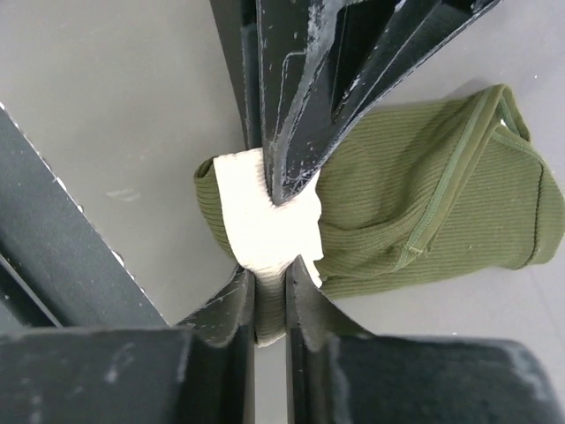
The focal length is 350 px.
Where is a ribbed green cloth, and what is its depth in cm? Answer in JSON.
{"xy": [436, 192], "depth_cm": 16.5}
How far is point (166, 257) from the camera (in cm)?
14.8
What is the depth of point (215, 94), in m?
0.149
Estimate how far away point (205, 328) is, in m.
0.074
